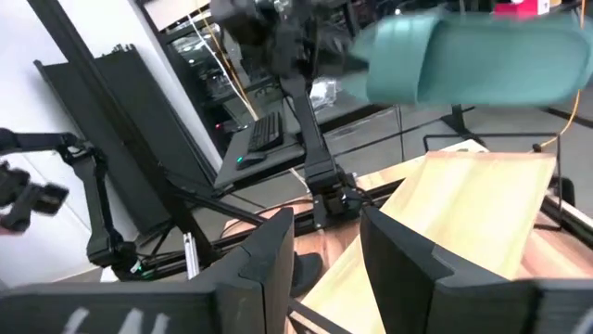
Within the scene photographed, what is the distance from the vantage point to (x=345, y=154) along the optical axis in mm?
3116

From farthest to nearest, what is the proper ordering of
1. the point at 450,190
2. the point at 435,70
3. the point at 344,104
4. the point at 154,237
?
the point at 154,237 > the point at 344,104 > the point at 450,190 > the point at 435,70

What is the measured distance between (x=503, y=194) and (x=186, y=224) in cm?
66.1

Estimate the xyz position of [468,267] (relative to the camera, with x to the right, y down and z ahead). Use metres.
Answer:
(0.036, 0.022, 0.064)

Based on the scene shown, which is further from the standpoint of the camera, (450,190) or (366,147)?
(366,147)

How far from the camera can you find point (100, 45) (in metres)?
2.96

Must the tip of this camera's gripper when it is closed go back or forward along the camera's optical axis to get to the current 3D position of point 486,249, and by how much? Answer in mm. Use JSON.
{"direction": "forward", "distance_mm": 236}

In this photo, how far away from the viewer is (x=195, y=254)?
2.446 ft

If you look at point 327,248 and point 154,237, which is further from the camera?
point 154,237

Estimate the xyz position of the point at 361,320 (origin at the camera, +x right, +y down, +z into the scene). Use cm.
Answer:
(6.5, 16.6, 32.3)

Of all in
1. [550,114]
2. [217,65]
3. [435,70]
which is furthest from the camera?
[217,65]

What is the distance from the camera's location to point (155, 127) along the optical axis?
125.98 inches

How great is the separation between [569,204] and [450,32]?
0.42 meters

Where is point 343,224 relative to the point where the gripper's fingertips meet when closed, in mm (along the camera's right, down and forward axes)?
(90, 122, 623)

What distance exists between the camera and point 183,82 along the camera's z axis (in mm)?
3695

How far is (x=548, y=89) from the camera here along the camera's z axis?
30.8 centimetres

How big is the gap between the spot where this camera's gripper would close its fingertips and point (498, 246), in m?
0.33

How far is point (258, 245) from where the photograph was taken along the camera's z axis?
0.07 meters

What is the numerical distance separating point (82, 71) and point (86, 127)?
8.646ft

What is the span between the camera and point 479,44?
0.34 meters

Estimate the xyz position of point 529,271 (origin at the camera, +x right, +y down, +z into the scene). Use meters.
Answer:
(0.350, 0.160, 0.458)

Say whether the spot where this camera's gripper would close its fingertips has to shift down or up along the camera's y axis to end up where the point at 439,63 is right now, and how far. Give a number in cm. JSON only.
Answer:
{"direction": "up", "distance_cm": 14.4}

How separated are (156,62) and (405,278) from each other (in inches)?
154.55

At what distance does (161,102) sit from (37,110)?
1.05m

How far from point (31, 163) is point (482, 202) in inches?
129.92

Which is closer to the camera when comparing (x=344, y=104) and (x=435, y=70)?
(x=435, y=70)

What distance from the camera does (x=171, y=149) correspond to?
3.30 m
